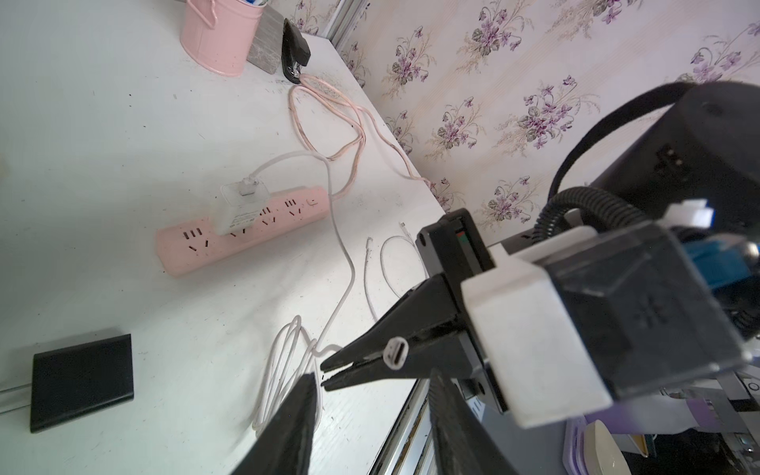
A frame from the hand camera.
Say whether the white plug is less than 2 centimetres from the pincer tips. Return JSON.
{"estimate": false}

